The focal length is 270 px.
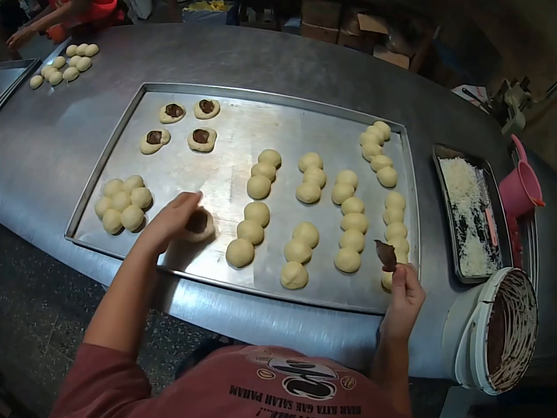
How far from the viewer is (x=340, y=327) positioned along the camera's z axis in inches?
17.15

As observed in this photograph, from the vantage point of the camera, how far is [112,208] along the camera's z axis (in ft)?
1.424

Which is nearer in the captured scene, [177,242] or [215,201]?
[177,242]

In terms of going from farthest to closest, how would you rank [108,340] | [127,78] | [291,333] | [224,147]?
[127,78], [224,147], [291,333], [108,340]

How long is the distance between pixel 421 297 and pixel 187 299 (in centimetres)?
36.8

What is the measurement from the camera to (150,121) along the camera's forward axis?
560 millimetres

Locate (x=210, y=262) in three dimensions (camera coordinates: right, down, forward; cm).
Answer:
(-11.4, 9.2, 44.4)

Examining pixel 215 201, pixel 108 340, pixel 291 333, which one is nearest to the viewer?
pixel 108 340

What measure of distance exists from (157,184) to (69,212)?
0.230 m

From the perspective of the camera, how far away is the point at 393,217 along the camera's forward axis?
1.652ft

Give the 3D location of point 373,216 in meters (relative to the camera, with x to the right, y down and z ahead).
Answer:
(0.195, 0.013, 0.522)

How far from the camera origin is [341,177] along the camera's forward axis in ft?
1.734

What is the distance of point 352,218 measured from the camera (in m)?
0.493

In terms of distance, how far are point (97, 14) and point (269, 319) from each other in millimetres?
1319

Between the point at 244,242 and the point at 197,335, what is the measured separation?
99.5cm

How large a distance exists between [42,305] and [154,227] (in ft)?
5.180

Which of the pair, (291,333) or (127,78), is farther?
(127,78)

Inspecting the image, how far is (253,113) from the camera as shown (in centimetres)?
60.3

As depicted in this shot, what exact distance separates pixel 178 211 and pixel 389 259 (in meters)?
0.297

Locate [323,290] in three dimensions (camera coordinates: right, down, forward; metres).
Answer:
(0.082, 0.139, 0.454)

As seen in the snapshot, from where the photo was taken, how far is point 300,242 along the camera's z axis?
462mm

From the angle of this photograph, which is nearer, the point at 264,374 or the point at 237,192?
the point at 264,374

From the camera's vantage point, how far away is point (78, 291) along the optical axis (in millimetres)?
1194
